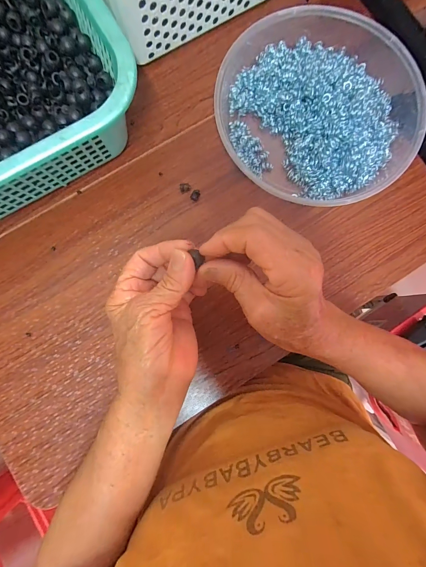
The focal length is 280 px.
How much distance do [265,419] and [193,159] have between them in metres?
0.304

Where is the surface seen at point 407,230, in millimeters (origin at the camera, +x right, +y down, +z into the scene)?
(230, -63, 330)

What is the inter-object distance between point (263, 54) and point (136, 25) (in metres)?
0.146

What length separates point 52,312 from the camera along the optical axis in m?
0.316

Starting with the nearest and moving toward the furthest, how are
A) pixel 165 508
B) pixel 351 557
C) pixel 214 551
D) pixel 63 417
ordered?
pixel 351 557 < pixel 214 551 < pixel 165 508 < pixel 63 417

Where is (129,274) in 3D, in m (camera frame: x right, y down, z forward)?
(-0.065, -0.007, 0.220)

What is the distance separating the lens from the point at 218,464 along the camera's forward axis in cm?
25.3

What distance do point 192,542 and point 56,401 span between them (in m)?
0.197

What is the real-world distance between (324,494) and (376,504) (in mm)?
32

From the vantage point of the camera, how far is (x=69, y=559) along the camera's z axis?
8.77 inches

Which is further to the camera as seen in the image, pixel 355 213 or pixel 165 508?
pixel 355 213

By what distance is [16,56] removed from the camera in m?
0.296

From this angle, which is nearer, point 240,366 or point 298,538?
point 298,538

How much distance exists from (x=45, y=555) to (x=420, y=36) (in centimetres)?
72.2

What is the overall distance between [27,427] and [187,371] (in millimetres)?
218

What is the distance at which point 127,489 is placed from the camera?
8.80 inches

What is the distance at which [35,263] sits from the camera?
0.321m

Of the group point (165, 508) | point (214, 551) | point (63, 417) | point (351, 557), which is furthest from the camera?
point (63, 417)

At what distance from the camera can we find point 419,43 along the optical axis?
38.8cm

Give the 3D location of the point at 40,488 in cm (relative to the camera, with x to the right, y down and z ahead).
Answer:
(-17.9, 21.2, 29.4)

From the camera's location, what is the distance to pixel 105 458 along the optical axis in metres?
0.212

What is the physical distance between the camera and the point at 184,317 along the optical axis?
0.247 meters

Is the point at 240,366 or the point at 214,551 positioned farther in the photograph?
the point at 240,366
